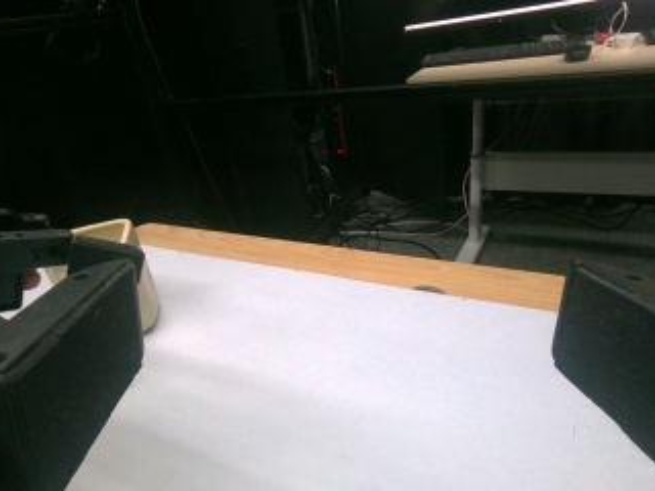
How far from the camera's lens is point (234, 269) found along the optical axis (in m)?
0.578

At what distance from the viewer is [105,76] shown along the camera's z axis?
4.143 ft

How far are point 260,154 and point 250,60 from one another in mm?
348

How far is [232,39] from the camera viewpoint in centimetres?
151.2

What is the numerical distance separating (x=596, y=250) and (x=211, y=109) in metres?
1.452

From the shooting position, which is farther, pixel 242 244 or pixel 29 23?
pixel 29 23

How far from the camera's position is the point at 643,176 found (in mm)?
1479

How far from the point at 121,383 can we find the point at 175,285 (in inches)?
19.69

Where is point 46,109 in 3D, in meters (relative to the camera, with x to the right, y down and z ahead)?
(-0.736, -0.356, 1.107)

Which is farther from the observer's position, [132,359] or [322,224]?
[322,224]

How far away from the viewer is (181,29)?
1492 millimetres

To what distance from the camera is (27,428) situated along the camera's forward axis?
0.056m

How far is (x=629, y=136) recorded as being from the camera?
175.8cm

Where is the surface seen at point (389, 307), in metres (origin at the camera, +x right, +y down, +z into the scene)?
(0.063, 0.064, 0.462)

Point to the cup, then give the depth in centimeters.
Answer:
(150, 301), 46.3 centimeters

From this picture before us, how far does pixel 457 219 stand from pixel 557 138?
50.3 cm

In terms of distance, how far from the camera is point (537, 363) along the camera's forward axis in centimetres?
37.1

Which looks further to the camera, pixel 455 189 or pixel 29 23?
pixel 455 189
